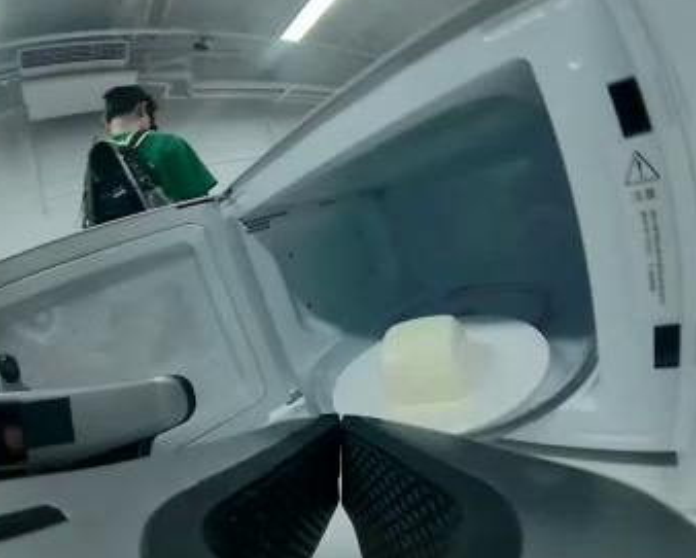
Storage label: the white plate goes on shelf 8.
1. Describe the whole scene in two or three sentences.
A white microwave stands with its door open, and inside it a pale yellow block sits on a white plate. The tips of a dark gripper are visible at the bottom of the view. In the background, a person in a green shirt and dark cap is wearing a backpack and facing away.
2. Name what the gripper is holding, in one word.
Nothing
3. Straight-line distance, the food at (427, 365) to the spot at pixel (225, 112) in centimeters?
approximately 391.7 centimeters
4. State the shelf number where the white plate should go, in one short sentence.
The white plate should go on shelf 8.
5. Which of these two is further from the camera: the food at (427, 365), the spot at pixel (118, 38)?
the spot at pixel (118, 38)
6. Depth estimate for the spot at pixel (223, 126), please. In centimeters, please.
approximately 318.3 centimeters
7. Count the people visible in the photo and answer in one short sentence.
There is one person visible.
